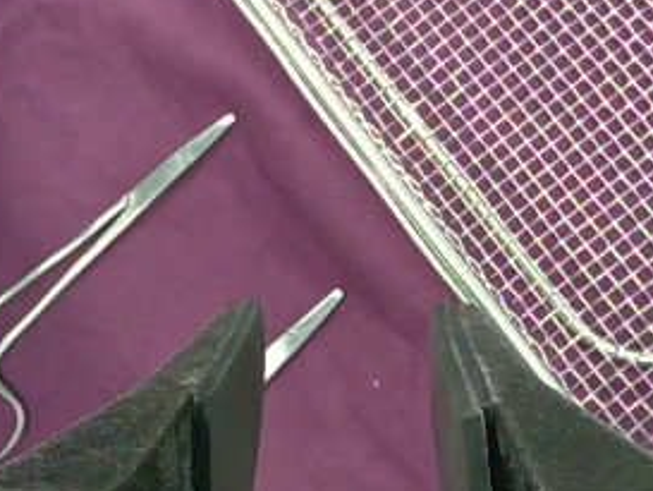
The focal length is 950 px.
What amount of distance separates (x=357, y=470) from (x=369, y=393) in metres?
0.023

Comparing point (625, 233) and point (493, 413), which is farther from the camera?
point (625, 233)

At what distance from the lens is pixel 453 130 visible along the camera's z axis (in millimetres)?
287

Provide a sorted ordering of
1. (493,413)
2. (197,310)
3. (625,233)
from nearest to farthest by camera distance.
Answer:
(493,413)
(625,233)
(197,310)

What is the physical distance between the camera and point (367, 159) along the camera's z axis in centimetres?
23.0

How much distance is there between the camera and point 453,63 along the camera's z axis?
0.955 feet

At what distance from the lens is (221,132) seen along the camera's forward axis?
30.0 cm

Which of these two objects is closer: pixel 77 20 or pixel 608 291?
pixel 608 291

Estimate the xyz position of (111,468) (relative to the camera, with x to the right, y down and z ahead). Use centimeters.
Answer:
(-1.9, 2.0, 8.6)

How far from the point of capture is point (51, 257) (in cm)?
31.0

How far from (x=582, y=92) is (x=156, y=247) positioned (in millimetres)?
142

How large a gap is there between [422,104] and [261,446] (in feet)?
0.383

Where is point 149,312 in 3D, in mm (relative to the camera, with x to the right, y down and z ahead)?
(-56, 21, 304)

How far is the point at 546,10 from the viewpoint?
285mm

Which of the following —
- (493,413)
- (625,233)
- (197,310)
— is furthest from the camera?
(197,310)

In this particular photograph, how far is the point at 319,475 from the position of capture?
291 millimetres

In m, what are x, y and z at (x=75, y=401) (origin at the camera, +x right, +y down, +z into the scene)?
(-0.079, 0.049, 0.307)

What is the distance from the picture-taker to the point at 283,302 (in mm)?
296

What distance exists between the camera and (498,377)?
10.7 centimetres

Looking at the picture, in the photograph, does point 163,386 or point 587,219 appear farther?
point 587,219

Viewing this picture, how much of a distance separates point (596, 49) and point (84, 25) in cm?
16.5

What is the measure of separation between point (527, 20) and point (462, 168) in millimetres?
50

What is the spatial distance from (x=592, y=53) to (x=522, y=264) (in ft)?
0.222
